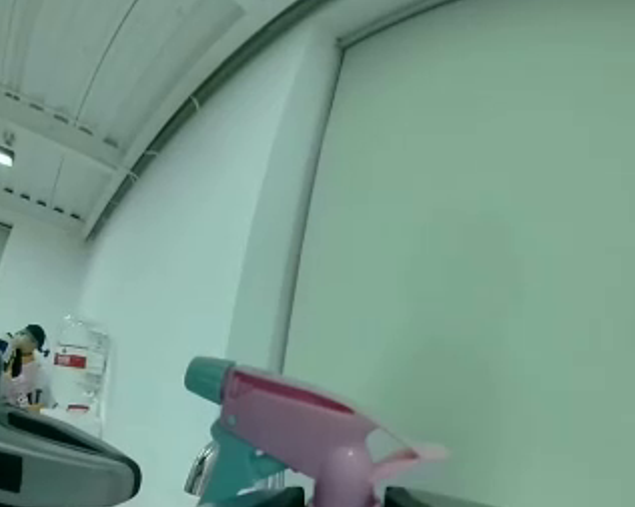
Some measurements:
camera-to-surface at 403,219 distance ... 26.0 inches
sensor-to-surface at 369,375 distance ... 21.1 inches
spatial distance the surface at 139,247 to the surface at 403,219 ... 51.3 inches
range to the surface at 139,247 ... 56.2 inches
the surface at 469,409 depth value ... 15.6 inches
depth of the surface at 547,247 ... 17.4 inches
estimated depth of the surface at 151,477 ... 24.4 inches
